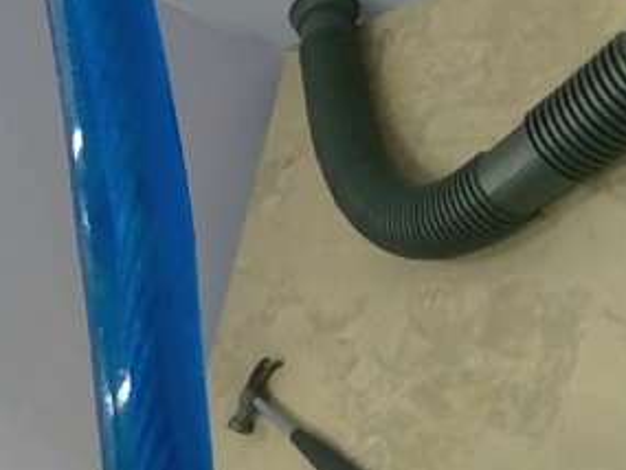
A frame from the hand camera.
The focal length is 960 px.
The camera is separated from point (361, 383) by 0.631 m.
The camera depth at point (464, 462) is 0.532 m.
Point (66, 403) lies at roughly 0.774 m from the camera.
Seen from the camera, point (490, 192) lies at a depth of 0.527 m.
Point (431, 88) has a depth from the camera of 0.674 m.
The camera's distance to point (282, 286) comes out to 0.754 m.
